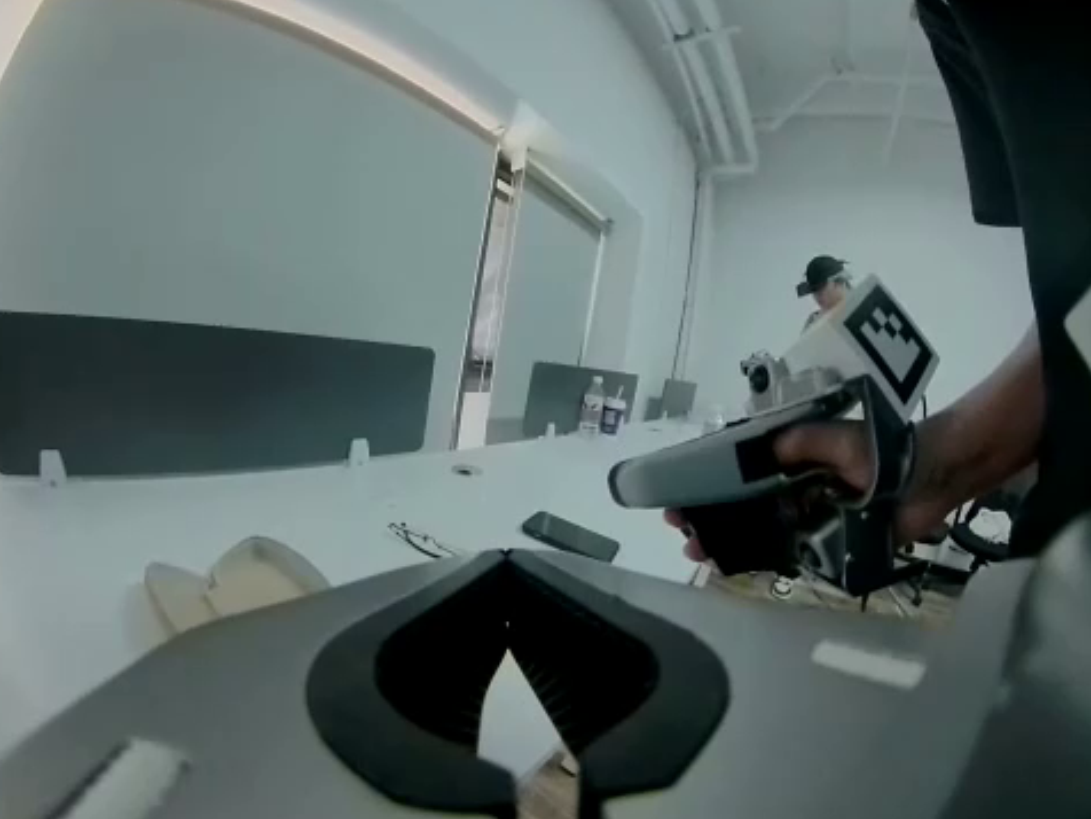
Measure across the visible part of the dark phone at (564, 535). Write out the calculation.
Physical size ≈ 14.2 cm
Edges: (527, 520), (612, 555)
Apparent size = √((612 - 527)² + (555 - 520)²) = 92 px
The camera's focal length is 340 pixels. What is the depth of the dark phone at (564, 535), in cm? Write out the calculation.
Depth = focal length · physical size / apparent size = 340 · 14.2 / 92 = 52.5 cm
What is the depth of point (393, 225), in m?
0.822
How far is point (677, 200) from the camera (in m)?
2.104
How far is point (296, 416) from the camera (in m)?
0.557
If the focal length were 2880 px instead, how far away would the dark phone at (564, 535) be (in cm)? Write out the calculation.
Depth = focal length · physical size / apparent size = 2880 · 14.2 / 92 = 444.5 cm
